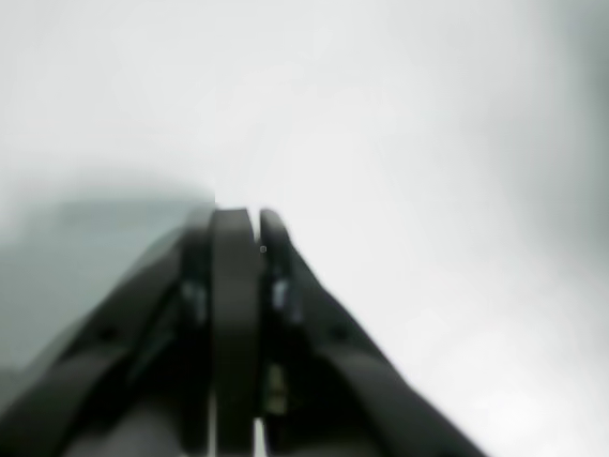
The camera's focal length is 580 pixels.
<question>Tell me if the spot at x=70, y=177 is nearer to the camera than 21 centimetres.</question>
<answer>Yes.</answer>
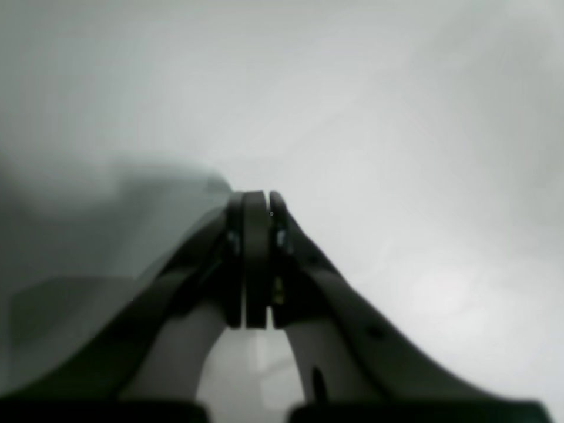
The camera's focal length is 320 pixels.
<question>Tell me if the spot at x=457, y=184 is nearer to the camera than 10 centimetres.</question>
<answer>No.</answer>
